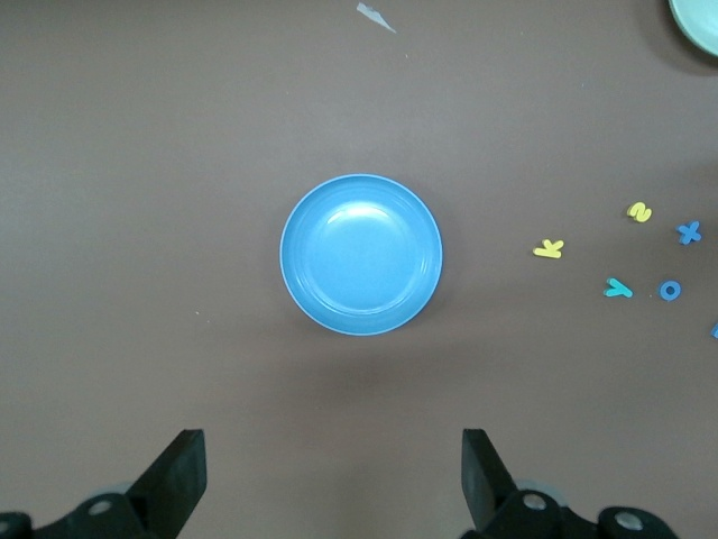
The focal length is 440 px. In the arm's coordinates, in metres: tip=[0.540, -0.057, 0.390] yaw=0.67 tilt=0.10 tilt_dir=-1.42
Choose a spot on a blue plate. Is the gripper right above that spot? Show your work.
Blue plate: at (361, 254)
Where the gripper would land: (368, 270)
Error right in the picture ~ -0.008 m
Error up in the picture ~ 0.020 m
Picture right, in the arm's axes = (cos(yaw), sin(yaw)) = (cos(0.67), sin(0.67)) = (0.784, 0.621)
Picture up, in the arm's axes = (-sin(yaw), cos(yaw)) = (-0.621, 0.784)
Move = error right * picture right + error up * picture up = -0.008 * (0.784, 0.621) + 0.020 * (-0.621, 0.784) = (-0.019, 0.011) m
New position = tip + move = (0.540, -0.057) + (-0.019, 0.011) = (0.521, -0.046) m
Distance to move = sqrt((-0.019)**2 + 0.011**2) = 0.022 m
Lined up (within 0.02 m)? 0.022 >= 0.02, so no
